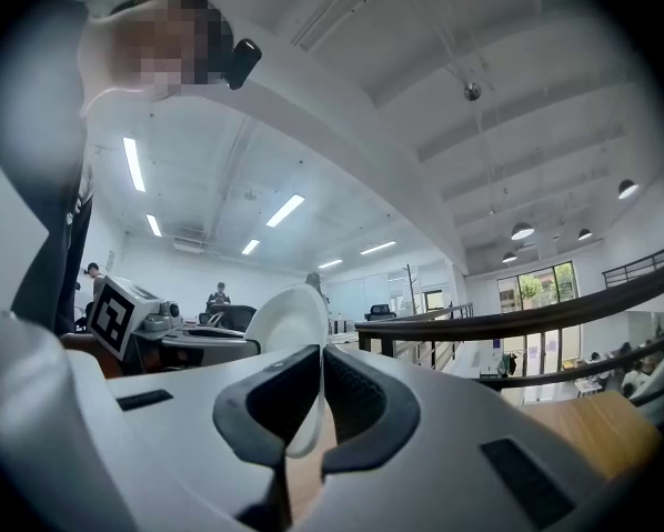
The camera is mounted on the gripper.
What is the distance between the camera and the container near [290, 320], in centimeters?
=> Depth: 15.5 cm.
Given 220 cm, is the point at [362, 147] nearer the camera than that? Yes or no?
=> yes
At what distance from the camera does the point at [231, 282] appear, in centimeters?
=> Estimated at 534.3 cm.
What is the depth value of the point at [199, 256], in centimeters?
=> Approximately 475.5 cm.
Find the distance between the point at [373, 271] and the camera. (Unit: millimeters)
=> The depth is 6291 mm.
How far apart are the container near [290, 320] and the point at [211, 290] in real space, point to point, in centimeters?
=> The distance is about 619.5 cm.
